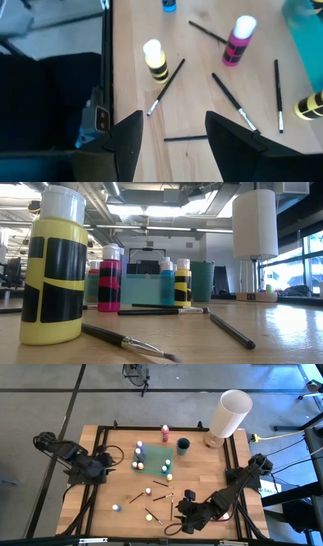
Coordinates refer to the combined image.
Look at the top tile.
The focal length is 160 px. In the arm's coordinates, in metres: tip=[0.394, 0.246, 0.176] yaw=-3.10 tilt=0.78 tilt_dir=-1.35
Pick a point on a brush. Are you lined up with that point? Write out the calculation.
Brush: at (184, 137)
Spot straight below the gripper: (185, 144)
Offset right in the picture ≈ -0.002 m
Offset up in the picture ≈ 0.011 m
Picture right, in the arm's axes = (cos(yaw), sin(yaw)) = (cos(-3.10), sin(-3.10)) = (-0.999, -0.042)
Picture up, in the arm's axes = (-sin(yaw), cos(yaw)) = (0.042, -0.999)
Move = offset right × picture right + offset up × picture up = -0.002 × (-0.999, -0.042) + 0.011 × (0.042, -0.999) = (0.002, -0.011) m
New position = tip + move = (0.394, 0.246) + (0.002, -0.011) = (0.396, 0.235) m
Distance to move = √(0.002² + (-0.011)²) = 0.011 m
Lined up (within 0.02 m)? 0.011 < 0.02, so yes
